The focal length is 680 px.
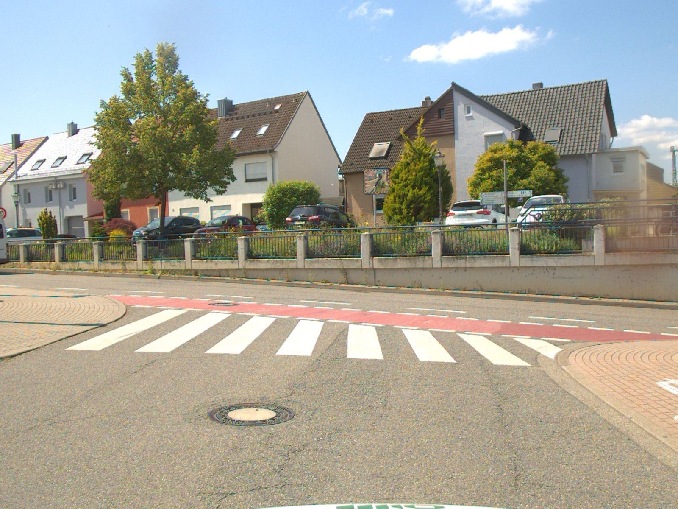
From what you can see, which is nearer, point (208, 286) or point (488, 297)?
point (488, 297)

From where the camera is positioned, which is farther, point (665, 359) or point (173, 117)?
point (173, 117)

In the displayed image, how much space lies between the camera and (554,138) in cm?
4081

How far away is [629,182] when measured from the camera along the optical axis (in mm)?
40146

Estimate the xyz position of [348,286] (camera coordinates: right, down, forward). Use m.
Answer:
(0.33, 1.04, 23.68)

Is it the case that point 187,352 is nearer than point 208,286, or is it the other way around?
point 187,352

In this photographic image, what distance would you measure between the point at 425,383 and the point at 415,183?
1256 inches

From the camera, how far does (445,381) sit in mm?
7777

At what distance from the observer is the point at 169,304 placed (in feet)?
53.1

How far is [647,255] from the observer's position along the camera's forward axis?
20.3 m

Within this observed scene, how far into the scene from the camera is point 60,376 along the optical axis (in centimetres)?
790

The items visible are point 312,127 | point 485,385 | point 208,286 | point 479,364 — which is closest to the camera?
point 485,385

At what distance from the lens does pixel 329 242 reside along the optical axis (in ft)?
82.1

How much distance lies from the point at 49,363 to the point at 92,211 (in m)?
59.8

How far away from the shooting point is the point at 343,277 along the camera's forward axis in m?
24.3

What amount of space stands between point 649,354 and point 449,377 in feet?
12.4

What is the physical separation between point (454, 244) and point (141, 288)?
34.1ft

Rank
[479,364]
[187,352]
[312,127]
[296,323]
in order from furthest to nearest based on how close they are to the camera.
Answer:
[312,127], [296,323], [187,352], [479,364]

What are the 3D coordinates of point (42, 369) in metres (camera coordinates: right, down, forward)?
(-3.57, 1.32, 8.33)

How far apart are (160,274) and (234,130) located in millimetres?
30640

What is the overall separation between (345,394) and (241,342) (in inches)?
153

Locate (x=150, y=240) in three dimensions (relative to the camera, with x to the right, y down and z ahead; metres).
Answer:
(-7.76, -0.54, 28.36)

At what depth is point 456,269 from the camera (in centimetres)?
2261
